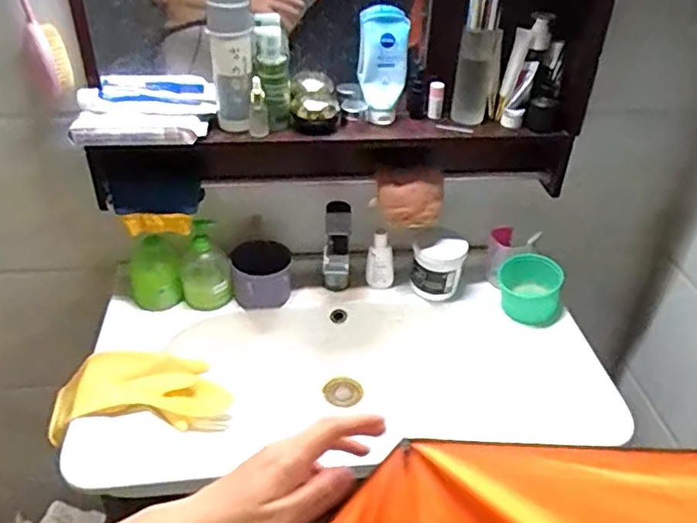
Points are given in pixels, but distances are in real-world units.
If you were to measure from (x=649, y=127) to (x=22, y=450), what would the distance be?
136.3cm

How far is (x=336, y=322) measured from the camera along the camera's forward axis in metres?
1.10

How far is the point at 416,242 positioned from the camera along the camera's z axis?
109.0cm

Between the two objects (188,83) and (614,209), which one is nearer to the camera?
(188,83)

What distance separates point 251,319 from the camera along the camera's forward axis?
1.07 m

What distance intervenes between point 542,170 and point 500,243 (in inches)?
6.22

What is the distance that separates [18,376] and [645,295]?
1243 mm

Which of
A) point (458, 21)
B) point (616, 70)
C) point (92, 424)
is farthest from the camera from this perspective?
point (616, 70)

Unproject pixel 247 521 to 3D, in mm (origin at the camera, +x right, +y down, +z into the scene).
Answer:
(-62, 159, 373)

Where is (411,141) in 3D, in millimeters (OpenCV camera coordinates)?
(104, -201, 1021)

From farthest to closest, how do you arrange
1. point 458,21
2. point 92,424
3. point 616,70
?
point 616,70, point 458,21, point 92,424

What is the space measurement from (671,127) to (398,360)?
0.65 meters

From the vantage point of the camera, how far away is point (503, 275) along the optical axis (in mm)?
1098

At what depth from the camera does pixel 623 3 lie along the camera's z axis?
1.02m

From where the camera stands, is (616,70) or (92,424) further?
(616,70)

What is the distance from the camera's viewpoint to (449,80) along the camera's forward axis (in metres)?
0.99

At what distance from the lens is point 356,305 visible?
3.640 feet

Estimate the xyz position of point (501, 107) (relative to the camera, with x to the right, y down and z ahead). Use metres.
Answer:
(0.253, -0.254, 1.013)

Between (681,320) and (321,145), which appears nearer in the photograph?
(321,145)

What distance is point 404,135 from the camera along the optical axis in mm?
1023

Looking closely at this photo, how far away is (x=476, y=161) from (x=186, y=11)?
1.55 m

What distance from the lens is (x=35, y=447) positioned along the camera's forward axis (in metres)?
1.25

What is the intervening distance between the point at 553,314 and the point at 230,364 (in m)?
0.57
